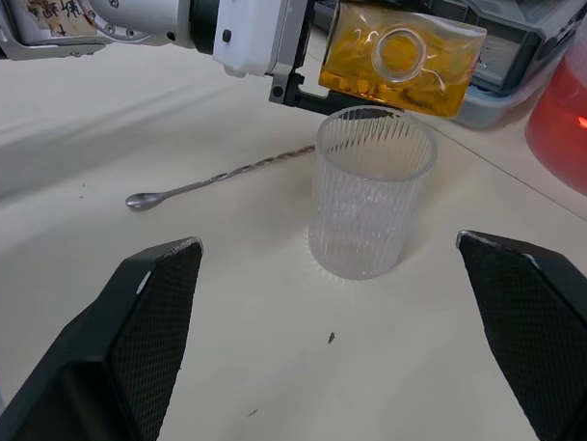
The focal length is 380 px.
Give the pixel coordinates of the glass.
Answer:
[369, 193]

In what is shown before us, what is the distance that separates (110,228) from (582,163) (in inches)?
14.73

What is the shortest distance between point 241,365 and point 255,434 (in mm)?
38

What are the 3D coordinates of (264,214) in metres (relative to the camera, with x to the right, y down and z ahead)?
(-0.022, -0.005, 0.295)

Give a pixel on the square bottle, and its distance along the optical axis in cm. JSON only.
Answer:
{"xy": [401, 58], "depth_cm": 21.1}

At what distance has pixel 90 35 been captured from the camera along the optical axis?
23.5 centimetres

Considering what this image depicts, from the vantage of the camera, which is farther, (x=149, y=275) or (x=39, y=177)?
(x=39, y=177)

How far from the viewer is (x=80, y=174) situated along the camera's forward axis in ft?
1.028

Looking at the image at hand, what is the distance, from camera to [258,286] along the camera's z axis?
25.4 cm

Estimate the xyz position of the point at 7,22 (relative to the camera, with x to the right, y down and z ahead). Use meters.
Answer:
(-0.169, -0.117, 0.223)

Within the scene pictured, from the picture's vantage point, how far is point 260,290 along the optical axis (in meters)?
0.251

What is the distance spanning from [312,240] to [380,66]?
0.119 m

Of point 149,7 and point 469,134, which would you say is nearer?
point 149,7

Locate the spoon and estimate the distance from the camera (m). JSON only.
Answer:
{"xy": [218, 177], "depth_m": 0.317}

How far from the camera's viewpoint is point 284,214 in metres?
0.296

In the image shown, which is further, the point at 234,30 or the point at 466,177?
the point at 466,177

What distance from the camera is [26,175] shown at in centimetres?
30.8

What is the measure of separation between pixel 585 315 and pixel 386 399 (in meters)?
0.167

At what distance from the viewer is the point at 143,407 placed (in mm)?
66

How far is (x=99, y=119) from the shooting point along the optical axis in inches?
14.29
